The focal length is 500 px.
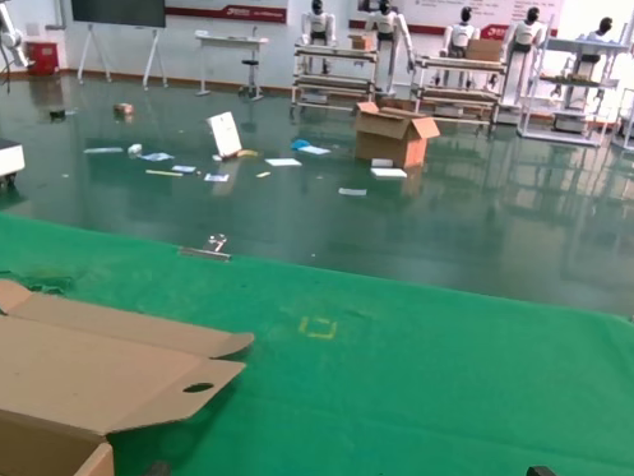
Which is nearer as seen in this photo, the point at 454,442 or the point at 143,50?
the point at 454,442

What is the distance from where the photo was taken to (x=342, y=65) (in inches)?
253.67

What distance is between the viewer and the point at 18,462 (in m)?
0.333

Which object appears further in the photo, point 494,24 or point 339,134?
point 494,24

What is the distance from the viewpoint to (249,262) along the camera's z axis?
693 millimetres

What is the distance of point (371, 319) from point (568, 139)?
5954 mm

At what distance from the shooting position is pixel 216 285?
628 mm

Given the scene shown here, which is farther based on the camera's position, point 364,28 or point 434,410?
point 364,28

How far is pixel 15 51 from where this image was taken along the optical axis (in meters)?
2.948

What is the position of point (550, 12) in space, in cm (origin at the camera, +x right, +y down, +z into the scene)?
(262.7, -253.8, 570.3)

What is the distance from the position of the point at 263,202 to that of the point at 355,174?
1.050 m

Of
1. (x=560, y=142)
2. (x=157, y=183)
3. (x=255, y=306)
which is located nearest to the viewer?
(x=255, y=306)

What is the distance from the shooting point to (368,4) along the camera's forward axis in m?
5.975

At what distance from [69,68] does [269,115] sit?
117.01 inches

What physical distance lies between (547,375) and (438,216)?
293.3 centimetres

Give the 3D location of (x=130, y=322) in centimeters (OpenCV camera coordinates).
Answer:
(-20.0, 9.1, 53.3)

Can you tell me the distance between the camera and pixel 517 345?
0.552 meters

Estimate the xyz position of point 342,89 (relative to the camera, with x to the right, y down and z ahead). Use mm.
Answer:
(327, -1889, 6500)

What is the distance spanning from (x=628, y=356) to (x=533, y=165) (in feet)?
15.194

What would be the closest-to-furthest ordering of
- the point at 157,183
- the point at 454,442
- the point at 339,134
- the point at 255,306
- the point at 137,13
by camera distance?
the point at 454,442, the point at 255,306, the point at 157,183, the point at 339,134, the point at 137,13

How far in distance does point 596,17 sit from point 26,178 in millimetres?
5686

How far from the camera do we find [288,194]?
358.3 cm

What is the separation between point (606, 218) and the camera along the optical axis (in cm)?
354.6
